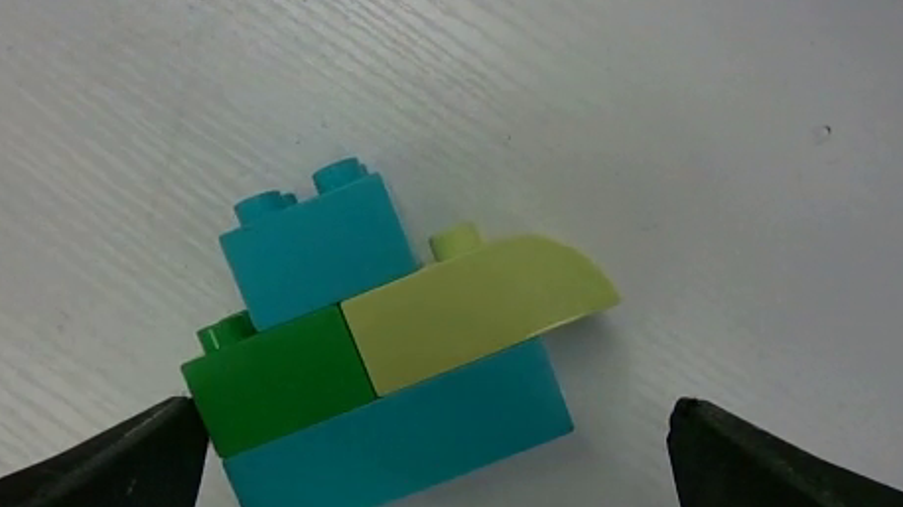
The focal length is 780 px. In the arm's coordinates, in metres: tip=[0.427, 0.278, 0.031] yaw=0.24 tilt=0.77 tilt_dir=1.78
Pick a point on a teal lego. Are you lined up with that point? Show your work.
Teal lego: at (302, 255)
Where the gripper would land if it went straight down: (433, 415)
Offset right in the picture ≈ -0.022 m
Offset up in the picture ≈ 0.031 m
Picture right, in the arm's axes = (cos(yaw), sin(yaw)) = (cos(0.24), sin(0.24)) = (0.971, 0.238)
Picture up, in the arm's axes = (-sin(yaw), cos(yaw)) = (-0.238, 0.971)
Move = offset right * picture right + offset up * picture up = -0.022 * (0.971, 0.238) + 0.031 * (-0.238, 0.971) = (-0.029, 0.025) m
New position = tip + move = (0.427, 0.278) + (-0.029, 0.025) = (0.398, 0.303) m
Distance to move = sqrt((-0.029)^2 + 0.025^2) = 0.038 m
Lined up (within 0.02 m)? 0.038 >= 0.02, so no
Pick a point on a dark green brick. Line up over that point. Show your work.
Dark green brick: at (271, 383)
Where the gripper would land if it went straight down: (433, 415)
Offset right in the picture ≈ -0.029 m
Offset up in the picture ≈ 0.008 m
Picture right, in the arm's axes = (cos(yaw), sin(yaw)) = (cos(0.24), sin(0.24)) = (0.971, 0.238)
Picture up, in the arm's axes = (-sin(yaw), cos(yaw)) = (-0.238, 0.971)
Move = offset right * picture right + offset up * picture up = -0.029 * (0.971, 0.238) + 0.008 * (-0.238, 0.971) = (-0.030, 0.001) m
New position = tip + move = (0.427, 0.278) + (-0.030, 0.001) = (0.397, 0.279) m
Distance to move = sqrt((-0.030)^2 + 0.001^2) = 0.030 m
Already lined up (within 0.02 m)? 0.030 >= 0.02, so no
